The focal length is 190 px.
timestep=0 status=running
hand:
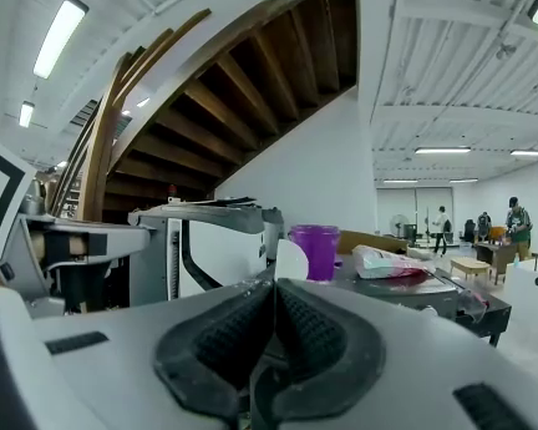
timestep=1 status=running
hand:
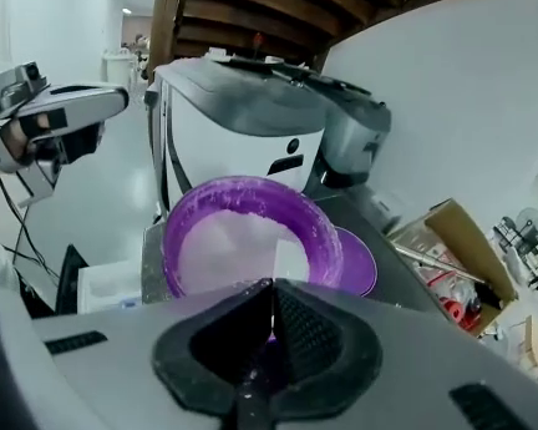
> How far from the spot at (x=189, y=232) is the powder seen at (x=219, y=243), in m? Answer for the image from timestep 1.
~0.04 meters
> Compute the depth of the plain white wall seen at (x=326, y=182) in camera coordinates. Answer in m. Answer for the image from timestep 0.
About 1.90 meters from the camera.
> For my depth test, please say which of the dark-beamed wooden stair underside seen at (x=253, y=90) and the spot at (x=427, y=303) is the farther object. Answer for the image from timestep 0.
The dark-beamed wooden stair underside seen at (x=253, y=90) is the farther one.
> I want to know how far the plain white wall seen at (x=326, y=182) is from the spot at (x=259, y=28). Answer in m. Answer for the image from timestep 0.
It's about 1.50 meters.
